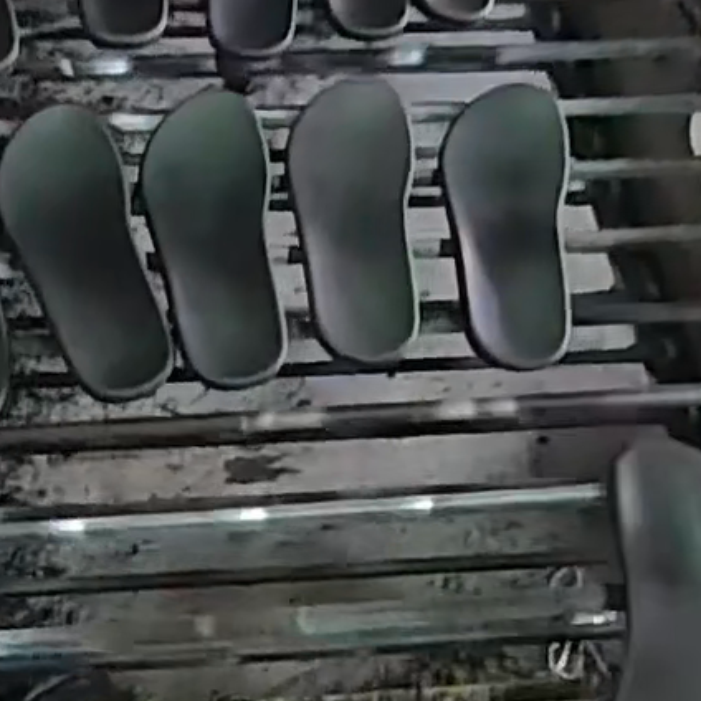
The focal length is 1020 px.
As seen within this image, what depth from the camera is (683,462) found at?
66.0 centimetres

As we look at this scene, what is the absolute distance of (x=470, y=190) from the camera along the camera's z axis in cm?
75.9

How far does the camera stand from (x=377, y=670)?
1.294 metres

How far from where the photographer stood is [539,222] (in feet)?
2.493

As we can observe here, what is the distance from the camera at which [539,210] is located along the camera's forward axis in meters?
0.766

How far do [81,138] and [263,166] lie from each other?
138 mm

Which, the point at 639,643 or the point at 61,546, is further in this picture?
the point at 61,546

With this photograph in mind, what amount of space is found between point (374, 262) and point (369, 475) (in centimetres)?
78.5

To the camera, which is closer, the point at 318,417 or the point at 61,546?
the point at 318,417

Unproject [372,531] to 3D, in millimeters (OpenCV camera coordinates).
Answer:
(27, 241, 1387)

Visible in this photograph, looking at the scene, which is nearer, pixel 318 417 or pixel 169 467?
pixel 318 417

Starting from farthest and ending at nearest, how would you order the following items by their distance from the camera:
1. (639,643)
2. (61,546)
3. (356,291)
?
(61,546) > (356,291) > (639,643)

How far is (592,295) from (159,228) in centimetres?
53.4

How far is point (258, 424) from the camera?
68.5cm

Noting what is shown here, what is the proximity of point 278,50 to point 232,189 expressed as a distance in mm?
156

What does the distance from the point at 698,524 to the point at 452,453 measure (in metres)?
0.853

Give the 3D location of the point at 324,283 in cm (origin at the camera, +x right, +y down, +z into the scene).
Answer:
(-1.8, -4.5, 69.5)

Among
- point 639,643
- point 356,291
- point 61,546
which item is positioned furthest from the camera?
point 61,546

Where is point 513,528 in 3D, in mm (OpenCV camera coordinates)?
(217, 241, 1438)

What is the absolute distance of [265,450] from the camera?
1441mm

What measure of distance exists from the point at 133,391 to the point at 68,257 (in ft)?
0.365

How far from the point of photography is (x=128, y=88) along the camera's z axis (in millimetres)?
1793

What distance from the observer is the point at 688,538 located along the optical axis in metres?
0.619
